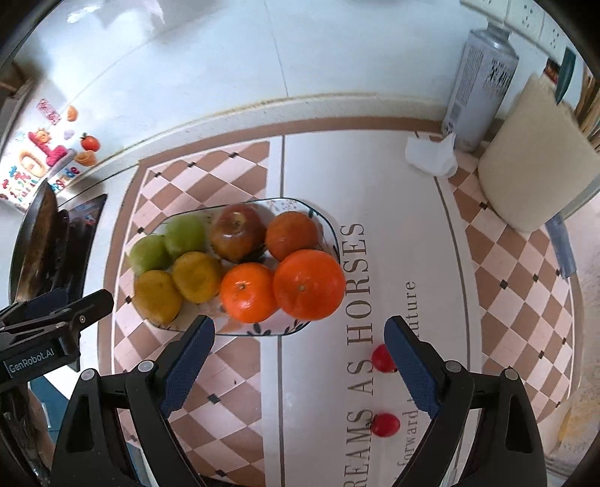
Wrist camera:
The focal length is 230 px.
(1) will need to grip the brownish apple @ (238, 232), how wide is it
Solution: Just about 6.0 cm.
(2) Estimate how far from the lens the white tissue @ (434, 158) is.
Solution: Its depth is about 28.1 cm.
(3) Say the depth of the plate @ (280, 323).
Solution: 23.0 cm or so.
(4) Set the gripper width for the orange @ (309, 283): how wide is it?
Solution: Around 6.1 cm across.
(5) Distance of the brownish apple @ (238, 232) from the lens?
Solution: Its depth is about 22.6 cm.
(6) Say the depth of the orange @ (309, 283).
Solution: About 18.5 cm from the camera.
